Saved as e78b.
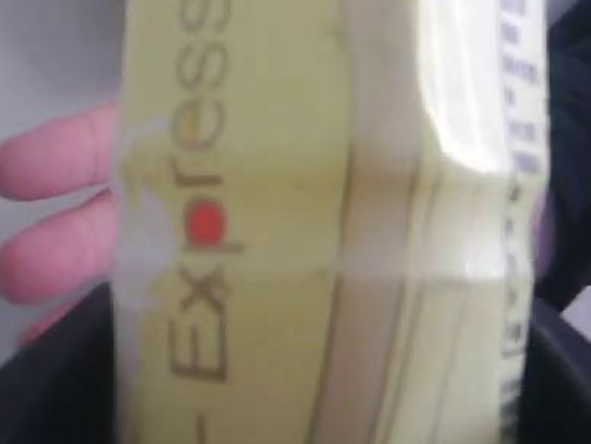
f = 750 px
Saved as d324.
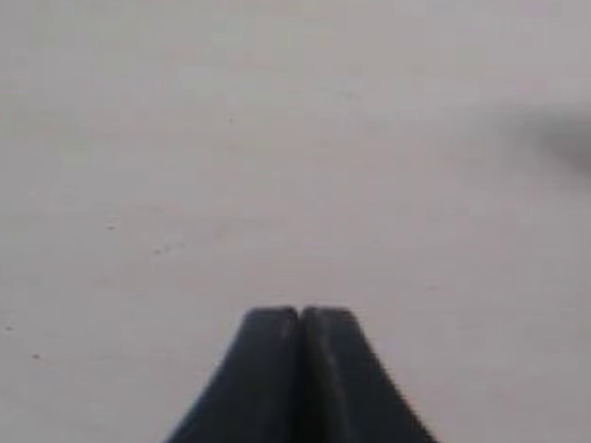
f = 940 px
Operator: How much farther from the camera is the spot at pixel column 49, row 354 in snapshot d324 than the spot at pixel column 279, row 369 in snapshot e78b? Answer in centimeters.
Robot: 25.1 centimetres
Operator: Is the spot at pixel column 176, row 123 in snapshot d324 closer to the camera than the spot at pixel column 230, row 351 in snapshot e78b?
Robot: No
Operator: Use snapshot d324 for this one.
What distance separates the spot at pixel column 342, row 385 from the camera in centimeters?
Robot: 9.7 centimetres
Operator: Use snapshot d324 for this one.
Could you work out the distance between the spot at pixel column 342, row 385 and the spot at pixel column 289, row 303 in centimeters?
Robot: 27.1 centimetres
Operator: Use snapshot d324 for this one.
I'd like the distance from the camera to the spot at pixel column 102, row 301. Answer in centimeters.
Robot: 35.5 centimetres
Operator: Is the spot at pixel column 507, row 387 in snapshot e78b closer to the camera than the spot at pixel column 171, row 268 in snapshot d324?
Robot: Yes
